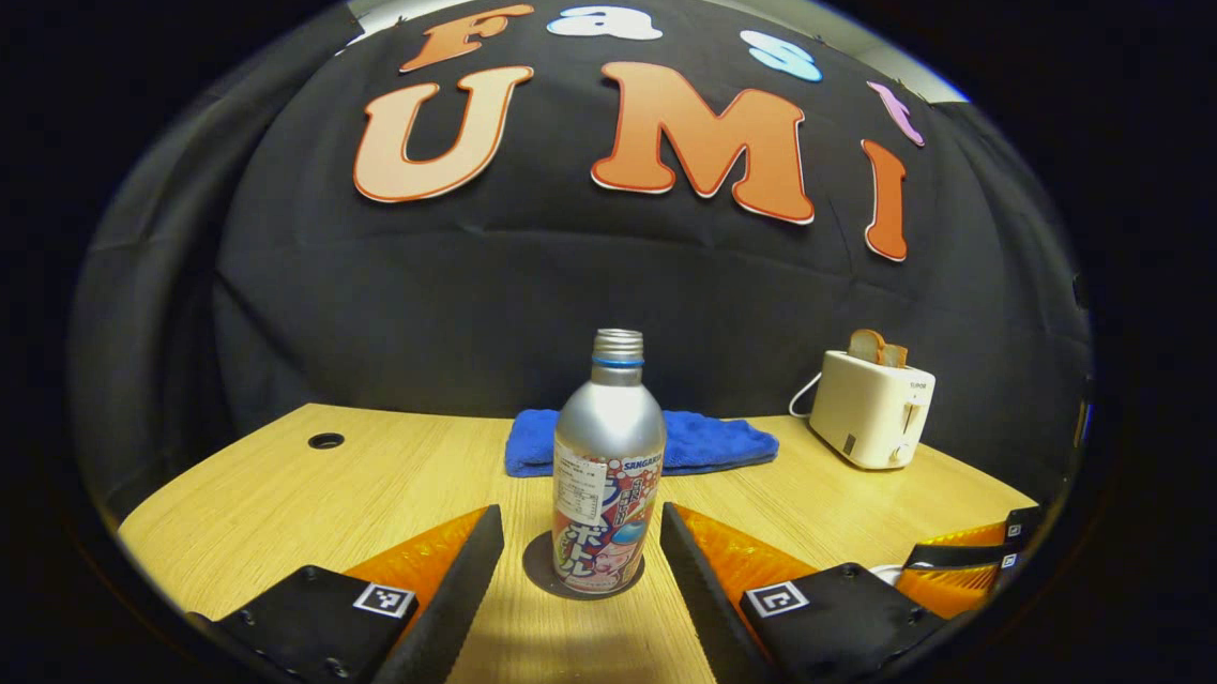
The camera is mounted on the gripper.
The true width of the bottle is 54 millimeters.
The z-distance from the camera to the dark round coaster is 207 millimeters.
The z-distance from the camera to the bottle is 155 millimeters.
